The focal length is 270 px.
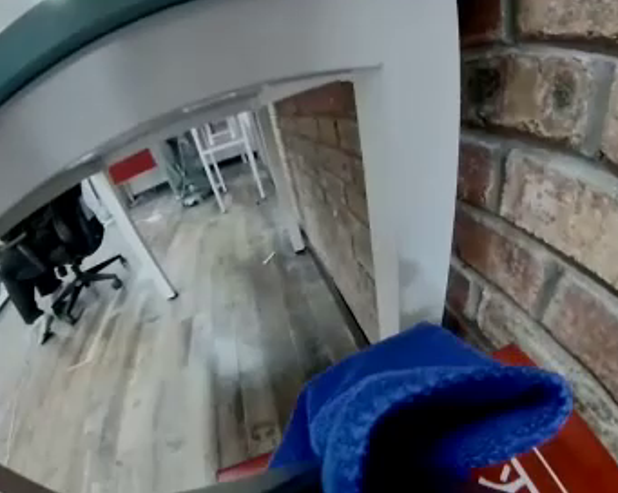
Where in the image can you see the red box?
(586,483)

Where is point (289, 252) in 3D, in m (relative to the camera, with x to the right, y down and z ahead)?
(-0.105, 0.031, 1.466)

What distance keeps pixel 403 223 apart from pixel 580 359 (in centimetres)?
15.5

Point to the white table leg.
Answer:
(412, 165)

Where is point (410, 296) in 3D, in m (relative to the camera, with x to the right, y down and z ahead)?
(0.088, 0.041, 0.225)

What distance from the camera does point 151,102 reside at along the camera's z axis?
12.6 cm

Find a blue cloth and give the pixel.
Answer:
(423,401)

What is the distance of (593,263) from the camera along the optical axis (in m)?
0.11

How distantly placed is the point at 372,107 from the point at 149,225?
3190 mm

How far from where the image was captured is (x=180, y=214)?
2.82 meters

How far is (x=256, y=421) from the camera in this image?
0.66 meters

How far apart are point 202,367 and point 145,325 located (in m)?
0.54

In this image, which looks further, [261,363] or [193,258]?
[193,258]

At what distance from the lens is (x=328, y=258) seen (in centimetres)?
95.0

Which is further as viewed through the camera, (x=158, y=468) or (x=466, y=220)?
(x=158, y=468)

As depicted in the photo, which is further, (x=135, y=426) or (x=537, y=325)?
(x=135, y=426)

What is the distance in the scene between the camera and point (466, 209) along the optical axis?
0.22 metres

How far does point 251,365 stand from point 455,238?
2.639 feet

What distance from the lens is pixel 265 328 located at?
0.99 meters

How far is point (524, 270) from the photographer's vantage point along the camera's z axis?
16.2 centimetres
